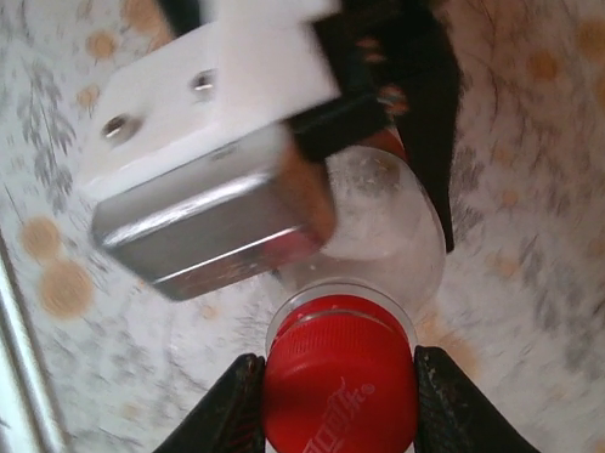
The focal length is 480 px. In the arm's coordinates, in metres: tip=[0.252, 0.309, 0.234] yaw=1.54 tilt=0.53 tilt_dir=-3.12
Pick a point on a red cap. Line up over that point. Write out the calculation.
Red cap: pixel (340, 386)
Where the gripper would land: (344, 281)
Error right in the image ≈ 0.001 m
Error up in the image ≈ 0.001 m
Image right, in the arm's axes = (cos(yaw), sin(yaw)) = (cos(1.54), sin(1.54)) = (0.031, 1.000)
Image up, in the arm's axes = (-sin(yaw), cos(yaw)) = (-1.000, 0.031)
Move = error right * image right + error up * image up = 0.001 * (0.031, 1.000) + 0.001 * (-1.000, 0.031) = (-0.001, 0.001) m
New position = tip + move = (0.252, 0.309) + (-0.001, 0.001) = (0.251, 0.310) m
Distance to move = sqrt((-0.001)^2 + 0.001^2) = 0.001 m
Already lined up (within 0.02 m)? 0.001 < 0.02, so yes
